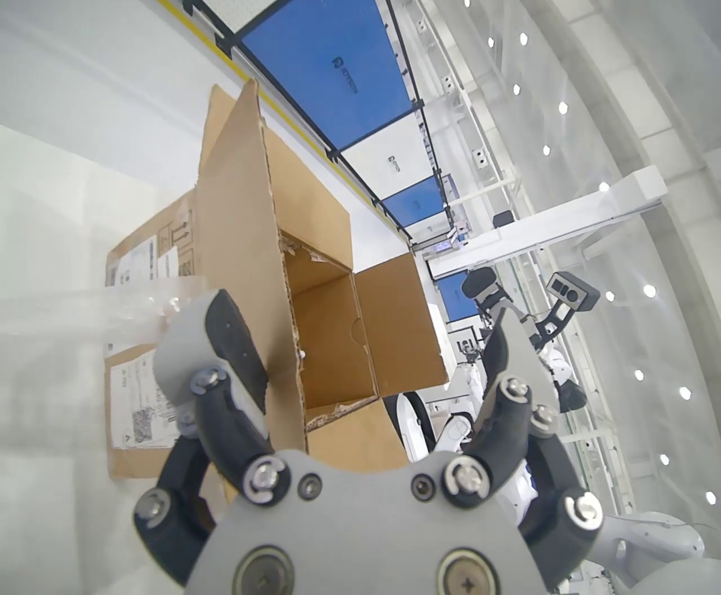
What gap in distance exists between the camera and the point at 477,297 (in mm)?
440

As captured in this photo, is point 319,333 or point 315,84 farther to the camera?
point 315,84

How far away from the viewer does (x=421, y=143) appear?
3.287 metres

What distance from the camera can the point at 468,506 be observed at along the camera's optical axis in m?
0.056

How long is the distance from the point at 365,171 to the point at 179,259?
12.328 feet

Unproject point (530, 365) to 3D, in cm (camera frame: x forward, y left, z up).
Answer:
(8.9, -5.4, -2.3)

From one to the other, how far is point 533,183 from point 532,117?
202.4 centimetres

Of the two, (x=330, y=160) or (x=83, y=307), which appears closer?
(x=83, y=307)

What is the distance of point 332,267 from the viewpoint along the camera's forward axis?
45.8 centimetres

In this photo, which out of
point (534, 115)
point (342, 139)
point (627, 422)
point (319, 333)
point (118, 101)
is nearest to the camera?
point (319, 333)

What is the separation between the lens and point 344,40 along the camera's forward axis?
1.958 m

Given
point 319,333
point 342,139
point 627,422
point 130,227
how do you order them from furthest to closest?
point 627,422 > point 342,139 > point 319,333 > point 130,227

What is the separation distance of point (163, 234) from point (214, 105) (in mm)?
137

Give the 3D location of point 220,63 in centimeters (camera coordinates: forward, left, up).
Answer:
(169.6, 98.7, 156.6)

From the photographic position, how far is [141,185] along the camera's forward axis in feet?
1.141

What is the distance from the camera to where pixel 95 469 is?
8.90 inches

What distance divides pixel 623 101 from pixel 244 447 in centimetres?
885.8

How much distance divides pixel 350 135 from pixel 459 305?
5.731 meters

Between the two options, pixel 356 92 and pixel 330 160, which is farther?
pixel 330 160

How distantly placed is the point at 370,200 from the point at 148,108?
3.348m

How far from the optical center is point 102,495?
224 mm

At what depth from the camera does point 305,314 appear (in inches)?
20.46

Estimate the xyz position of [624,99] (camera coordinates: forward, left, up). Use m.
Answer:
(5.260, -5.669, 4.374)
